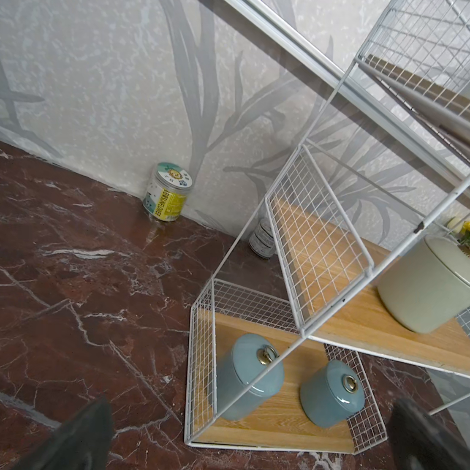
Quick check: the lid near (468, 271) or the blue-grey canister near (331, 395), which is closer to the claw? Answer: the lid
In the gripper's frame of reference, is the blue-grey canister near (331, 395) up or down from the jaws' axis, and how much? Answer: down by 28.2 cm
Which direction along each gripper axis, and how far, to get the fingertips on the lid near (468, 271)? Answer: right by 20.9 cm, down by 4.9 cm, forward by 17.1 cm
